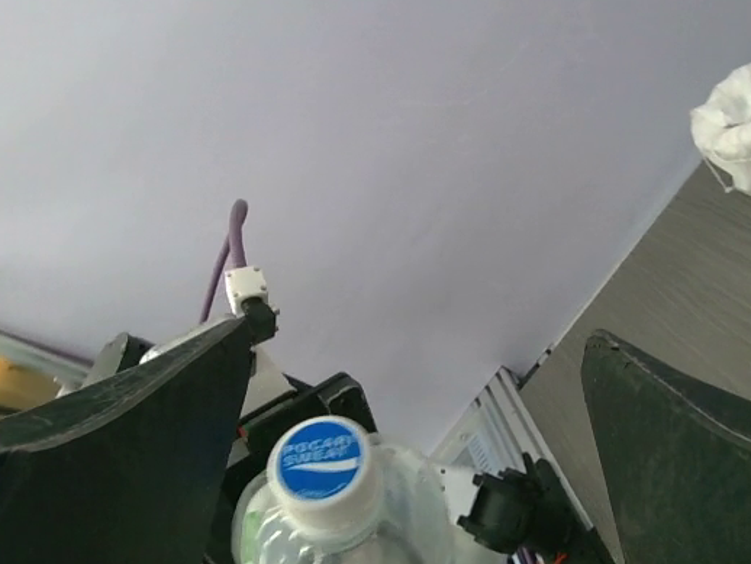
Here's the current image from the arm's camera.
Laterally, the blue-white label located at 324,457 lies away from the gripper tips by 1 inch to the left.
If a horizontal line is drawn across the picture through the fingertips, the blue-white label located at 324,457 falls below it.
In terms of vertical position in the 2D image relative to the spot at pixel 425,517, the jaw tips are further up.
